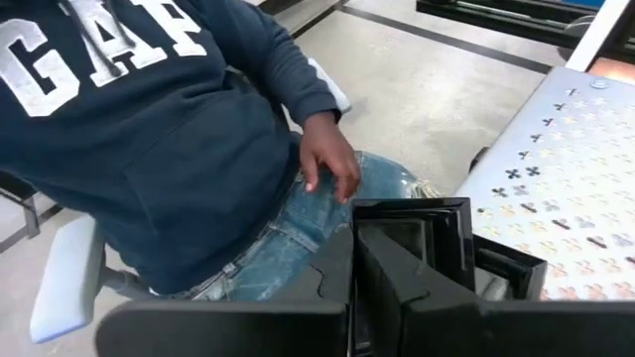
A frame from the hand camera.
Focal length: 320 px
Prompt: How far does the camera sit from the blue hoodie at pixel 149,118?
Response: 43.5 centimetres

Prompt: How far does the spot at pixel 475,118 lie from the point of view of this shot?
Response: 142.9 centimetres

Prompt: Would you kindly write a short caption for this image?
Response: A seated person seen from a gripper's camera in an indoor workspace.

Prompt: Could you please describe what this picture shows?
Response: A person in a navy GAP hoodie and blue jeans sits in a chair beside a perforated metal surface, with black gripper parts in the foreground.

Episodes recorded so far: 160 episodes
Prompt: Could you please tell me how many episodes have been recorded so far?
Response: 160 episodes

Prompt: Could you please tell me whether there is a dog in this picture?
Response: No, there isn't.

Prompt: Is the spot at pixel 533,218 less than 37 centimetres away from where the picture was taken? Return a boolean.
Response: true

